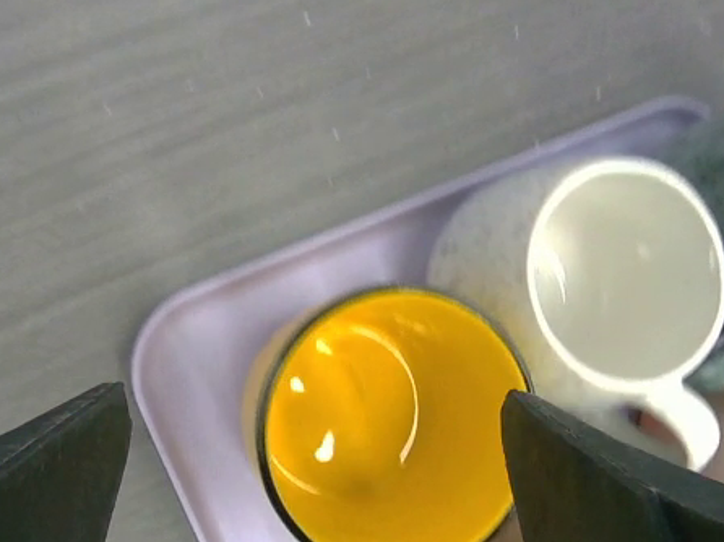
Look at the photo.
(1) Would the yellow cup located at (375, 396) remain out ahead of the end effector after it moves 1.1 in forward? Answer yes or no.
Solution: yes
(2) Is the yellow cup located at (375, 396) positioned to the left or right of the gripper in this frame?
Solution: right
